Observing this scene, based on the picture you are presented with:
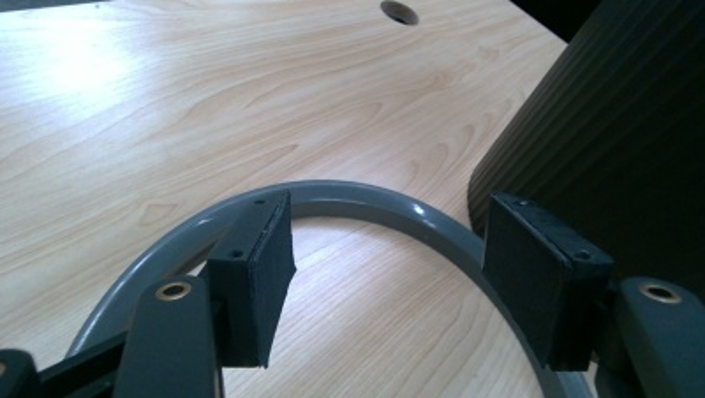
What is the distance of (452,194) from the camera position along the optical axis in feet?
0.96

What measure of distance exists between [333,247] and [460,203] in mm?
113

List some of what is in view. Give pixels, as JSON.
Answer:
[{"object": "grey ring", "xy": [371, 203]}]

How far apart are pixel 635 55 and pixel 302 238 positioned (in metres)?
0.19

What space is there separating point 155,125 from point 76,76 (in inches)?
2.44

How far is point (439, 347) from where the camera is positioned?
21.7 cm

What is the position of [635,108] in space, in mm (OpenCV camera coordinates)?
(132, -42, 175)

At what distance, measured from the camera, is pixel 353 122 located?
0.31 metres

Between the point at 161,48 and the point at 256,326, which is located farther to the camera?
the point at 161,48

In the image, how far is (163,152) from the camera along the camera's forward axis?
234mm

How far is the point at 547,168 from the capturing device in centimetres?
22.2

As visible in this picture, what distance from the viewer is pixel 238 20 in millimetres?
337

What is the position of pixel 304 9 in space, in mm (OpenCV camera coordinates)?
(-48, -190, 382)

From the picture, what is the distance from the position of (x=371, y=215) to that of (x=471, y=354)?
10.2 centimetres

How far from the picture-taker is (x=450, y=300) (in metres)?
0.24

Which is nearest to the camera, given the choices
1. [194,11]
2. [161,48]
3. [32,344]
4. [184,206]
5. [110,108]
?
[32,344]

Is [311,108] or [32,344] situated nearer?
[32,344]

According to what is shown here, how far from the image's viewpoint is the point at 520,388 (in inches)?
8.58
